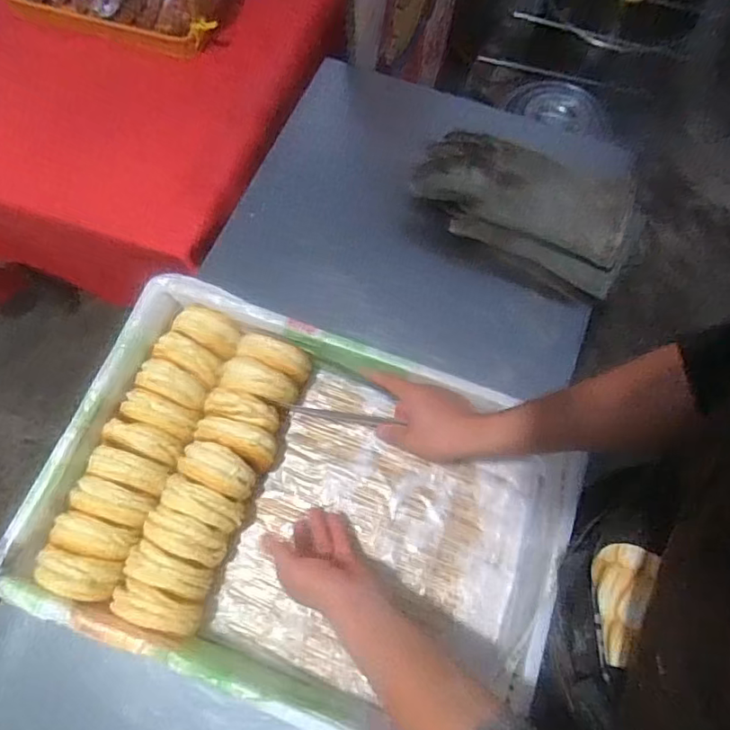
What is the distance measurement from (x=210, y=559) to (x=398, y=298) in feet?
1.534

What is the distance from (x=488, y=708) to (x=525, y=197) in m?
0.664

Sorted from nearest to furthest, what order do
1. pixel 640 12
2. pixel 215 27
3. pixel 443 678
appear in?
pixel 443 678, pixel 215 27, pixel 640 12

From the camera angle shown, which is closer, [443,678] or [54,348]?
[443,678]

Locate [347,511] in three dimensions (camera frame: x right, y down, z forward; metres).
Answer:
(-0.024, 0.196, 0.731)

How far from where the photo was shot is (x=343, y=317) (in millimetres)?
835

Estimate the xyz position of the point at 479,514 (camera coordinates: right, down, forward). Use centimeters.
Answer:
(15.3, 20.0, 72.8)

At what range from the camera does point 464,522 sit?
2.380 ft

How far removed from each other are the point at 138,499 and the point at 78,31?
3.479 ft

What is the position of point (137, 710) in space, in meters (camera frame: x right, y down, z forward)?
(-0.277, 0.421, 0.664)

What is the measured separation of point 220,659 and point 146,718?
0.153 metres

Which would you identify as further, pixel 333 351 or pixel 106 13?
pixel 106 13

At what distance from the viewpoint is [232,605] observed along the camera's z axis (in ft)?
2.268

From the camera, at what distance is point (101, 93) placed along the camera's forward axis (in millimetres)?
1119

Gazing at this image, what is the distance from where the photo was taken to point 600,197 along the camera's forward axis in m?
0.824

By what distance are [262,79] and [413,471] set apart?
97.9 centimetres

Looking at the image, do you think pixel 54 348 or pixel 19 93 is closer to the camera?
pixel 19 93

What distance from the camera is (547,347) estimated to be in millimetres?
838

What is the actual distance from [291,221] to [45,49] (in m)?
0.752

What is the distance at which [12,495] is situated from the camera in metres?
1.473

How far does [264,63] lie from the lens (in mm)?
1218

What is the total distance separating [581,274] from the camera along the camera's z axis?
839 mm

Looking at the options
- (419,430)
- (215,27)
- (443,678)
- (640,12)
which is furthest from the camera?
(640,12)
